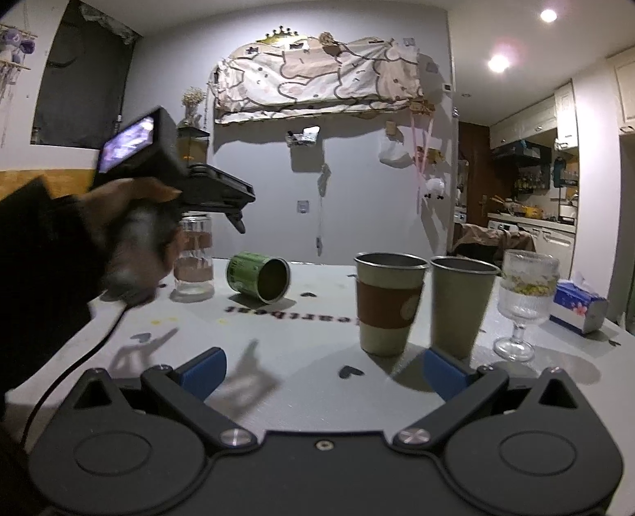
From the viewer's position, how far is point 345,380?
0.882 feet

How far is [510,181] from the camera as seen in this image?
9.781ft

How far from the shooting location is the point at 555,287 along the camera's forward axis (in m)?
0.263

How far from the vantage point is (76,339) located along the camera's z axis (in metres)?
0.291

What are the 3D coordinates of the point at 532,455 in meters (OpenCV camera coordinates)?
(0.042, 0.038, 0.039)

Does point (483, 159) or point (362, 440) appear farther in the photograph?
point (483, 159)

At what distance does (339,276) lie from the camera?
65.5 centimetres

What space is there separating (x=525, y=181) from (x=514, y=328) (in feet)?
11.069

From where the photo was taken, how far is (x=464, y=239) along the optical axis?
123.4 centimetres

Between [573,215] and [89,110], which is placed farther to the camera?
[573,215]

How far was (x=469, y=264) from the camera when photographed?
335 millimetres

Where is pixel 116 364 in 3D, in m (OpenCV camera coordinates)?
(-0.213, 0.108, 0.255)

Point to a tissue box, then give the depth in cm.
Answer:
[579,306], 33.3 cm

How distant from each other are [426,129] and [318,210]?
604 millimetres

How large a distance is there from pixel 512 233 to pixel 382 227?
0.623 m

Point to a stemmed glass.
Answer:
[523, 300]

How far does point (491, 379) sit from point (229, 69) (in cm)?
158.6

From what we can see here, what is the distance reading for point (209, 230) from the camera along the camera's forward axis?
1.676ft

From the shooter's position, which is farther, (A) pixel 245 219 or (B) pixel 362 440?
(A) pixel 245 219
